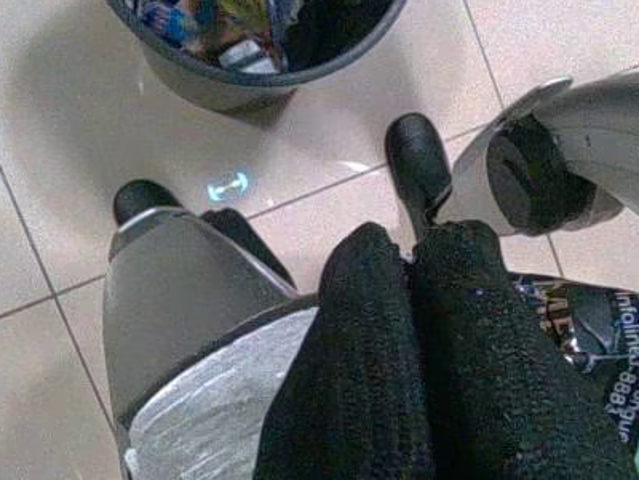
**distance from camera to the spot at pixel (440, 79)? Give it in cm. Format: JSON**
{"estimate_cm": 76.4}

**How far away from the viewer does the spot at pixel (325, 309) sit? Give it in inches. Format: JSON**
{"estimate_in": 3.0}

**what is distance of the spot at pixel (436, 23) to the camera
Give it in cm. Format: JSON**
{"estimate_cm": 76.0}

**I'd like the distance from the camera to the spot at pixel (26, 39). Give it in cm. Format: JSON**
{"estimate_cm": 66.2}

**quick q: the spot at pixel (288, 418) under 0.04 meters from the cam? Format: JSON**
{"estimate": false}

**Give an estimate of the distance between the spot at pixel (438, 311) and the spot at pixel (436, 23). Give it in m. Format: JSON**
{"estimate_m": 0.745}

